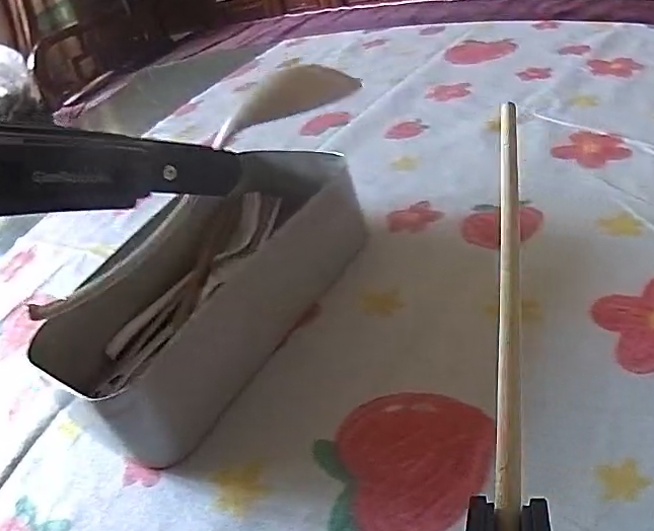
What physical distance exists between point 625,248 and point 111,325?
31.7cm

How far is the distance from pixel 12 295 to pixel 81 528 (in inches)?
13.04

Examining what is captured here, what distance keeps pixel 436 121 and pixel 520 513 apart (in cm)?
44.8

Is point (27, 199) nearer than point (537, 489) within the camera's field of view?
Yes

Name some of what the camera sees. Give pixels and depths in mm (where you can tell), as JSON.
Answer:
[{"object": "ladle bowl", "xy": [298, 93], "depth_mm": 260}, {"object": "box", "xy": [268, 331], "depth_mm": 336}, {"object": "single wooden chopstick", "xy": [506, 291]}]

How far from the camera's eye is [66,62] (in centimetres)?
180.1

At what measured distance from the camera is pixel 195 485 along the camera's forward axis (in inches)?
11.25

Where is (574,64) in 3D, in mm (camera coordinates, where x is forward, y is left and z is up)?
(547, -224, 201)

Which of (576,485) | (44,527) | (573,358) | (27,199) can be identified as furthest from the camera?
(44,527)

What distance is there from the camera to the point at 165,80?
1017 mm

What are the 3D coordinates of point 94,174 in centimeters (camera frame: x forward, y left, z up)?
(18.0, 7.2, 2.9)

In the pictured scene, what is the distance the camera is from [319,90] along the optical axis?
0.853 feet

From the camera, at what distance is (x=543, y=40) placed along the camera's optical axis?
0.626 metres

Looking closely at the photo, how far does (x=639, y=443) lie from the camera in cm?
21.9

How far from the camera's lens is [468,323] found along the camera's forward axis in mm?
308

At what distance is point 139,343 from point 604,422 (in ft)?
0.932

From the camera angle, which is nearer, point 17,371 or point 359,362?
point 359,362

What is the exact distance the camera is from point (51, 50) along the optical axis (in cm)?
176.2
